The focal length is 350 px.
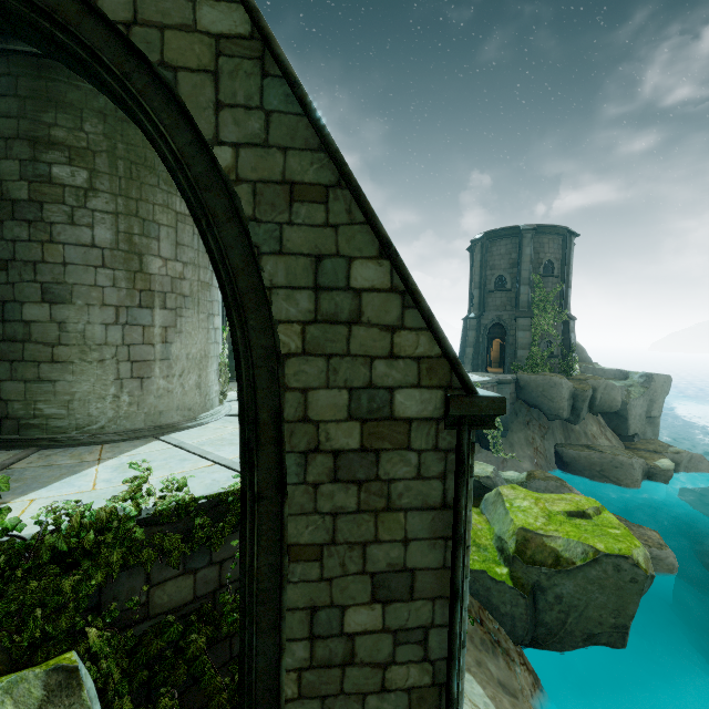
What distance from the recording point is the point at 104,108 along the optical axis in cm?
715

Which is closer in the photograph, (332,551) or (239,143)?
(239,143)

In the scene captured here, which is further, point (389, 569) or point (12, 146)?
point (12, 146)

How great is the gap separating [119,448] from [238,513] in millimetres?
3951

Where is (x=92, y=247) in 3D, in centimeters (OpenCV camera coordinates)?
(-532, -217, 720)

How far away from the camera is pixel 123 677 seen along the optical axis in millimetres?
3674

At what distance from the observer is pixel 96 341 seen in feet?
24.0

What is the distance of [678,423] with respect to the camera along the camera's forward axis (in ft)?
194

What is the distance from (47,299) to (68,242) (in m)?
1.21

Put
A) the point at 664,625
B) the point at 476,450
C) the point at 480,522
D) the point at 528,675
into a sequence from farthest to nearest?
the point at 476,450, the point at 664,625, the point at 480,522, the point at 528,675

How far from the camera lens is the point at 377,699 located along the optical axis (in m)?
3.48

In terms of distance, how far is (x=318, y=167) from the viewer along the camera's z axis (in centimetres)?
314

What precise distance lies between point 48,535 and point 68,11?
4.67 m

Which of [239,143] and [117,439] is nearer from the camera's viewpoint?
[239,143]

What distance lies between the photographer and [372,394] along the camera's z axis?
130 inches

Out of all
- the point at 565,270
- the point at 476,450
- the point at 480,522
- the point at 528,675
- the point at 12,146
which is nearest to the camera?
the point at 12,146

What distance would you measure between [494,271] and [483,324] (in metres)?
3.64

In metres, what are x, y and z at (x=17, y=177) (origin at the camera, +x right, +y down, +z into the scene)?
(-6.43, -3.37, 6.76)

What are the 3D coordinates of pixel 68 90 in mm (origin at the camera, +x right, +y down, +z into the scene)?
(-5557, -5127, 6879)

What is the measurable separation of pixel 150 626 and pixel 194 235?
7.81m

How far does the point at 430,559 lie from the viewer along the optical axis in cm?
347

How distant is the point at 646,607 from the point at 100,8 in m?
17.5

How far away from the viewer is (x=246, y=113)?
304 centimetres
